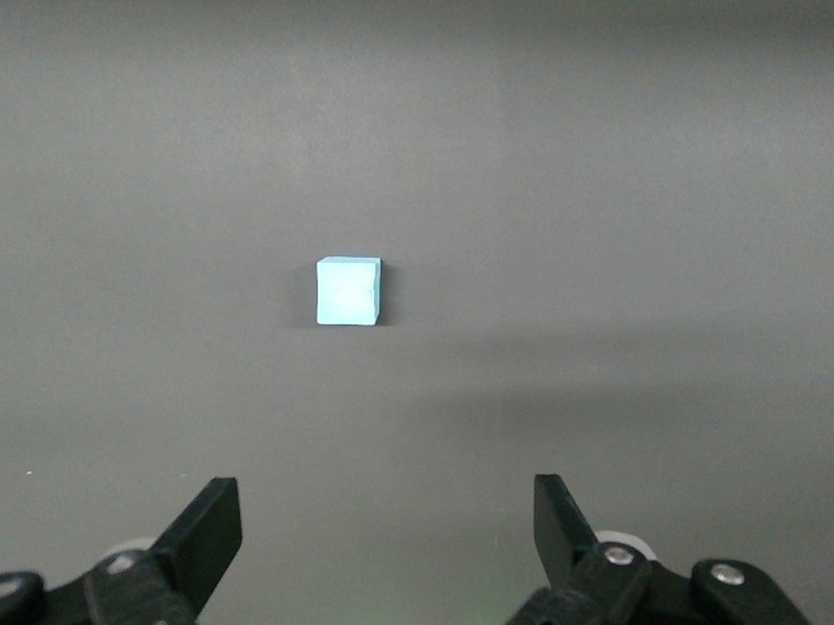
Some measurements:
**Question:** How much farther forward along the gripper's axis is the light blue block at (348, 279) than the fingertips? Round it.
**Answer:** approx. 34 centimeters

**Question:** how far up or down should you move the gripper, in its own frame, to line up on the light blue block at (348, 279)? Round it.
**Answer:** up 7 centimeters

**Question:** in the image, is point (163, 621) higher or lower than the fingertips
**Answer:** lower

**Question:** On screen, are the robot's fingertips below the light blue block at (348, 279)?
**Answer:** yes

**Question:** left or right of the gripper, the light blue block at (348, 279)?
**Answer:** left

